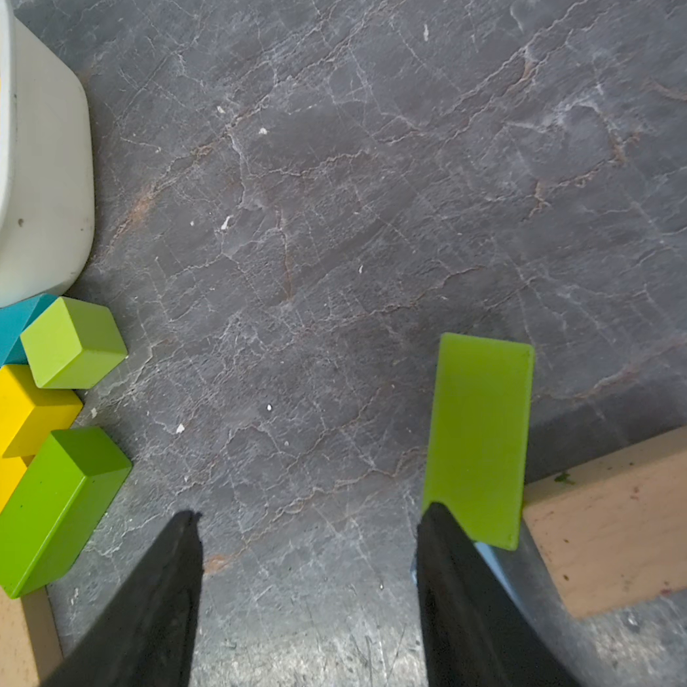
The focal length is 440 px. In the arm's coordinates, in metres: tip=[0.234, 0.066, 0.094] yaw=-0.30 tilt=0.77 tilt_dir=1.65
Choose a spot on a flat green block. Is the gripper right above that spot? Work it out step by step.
Flat green block: at (479, 439)
Where the gripper would land: (381, 484)
Offset right in the picture ≈ 0.037 m
Offset up in the picture ≈ 0.019 m
Picture right, in the arm's axes = (cos(yaw), sin(yaw)) = (cos(-0.30), sin(-0.30)) = (0.955, -0.296)
Picture up, in the arm's axes = (-sin(yaw), cos(yaw)) = (0.296, 0.955)
Move = offset right * picture right + offset up * picture up = 0.037 * (0.955, -0.296) + 0.019 * (0.296, 0.955) = (0.041, 0.007) m
Target = tip + move = (0.234, 0.066) + (0.041, 0.007) = (0.275, 0.073) m
Distance to move = sqrt(0.041^2 + 0.007^2) = 0.042 m
Lined up (within 0.02 m)? 0.042 >= 0.02, so no
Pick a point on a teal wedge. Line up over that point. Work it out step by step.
Teal wedge: at (1, 330)
Where the gripper would land: (381, 484)
Offset right in the picture ≈ -0.183 m
Offset up in the picture ≈ 0.061 m
Picture right, in the arm's axes = (cos(yaw), sin(yaw)) = (cos(-0.30), sin(-0.30)) = (0.955, -0.296)
Picture up, in the arm's axes = (-sin(yaw), cos(yaw)) = (0.296, 0.955)
Move = offset right * picture right + offset up * picture up = -0.183 * (0.955, -0.296) + 0.061 * (0.296, 0.955) = (-0.157, 0.112) m
Target = tip + move = (0.234, 0.066) + (-0.157, 0.112) = (0.077, 0.178) m
Distance to move = sqrt((-0.157)^2 + 0.112^2) = 0.193 m
Already lined up (within 0.02 m)? 0.193 >= 0.02, so no
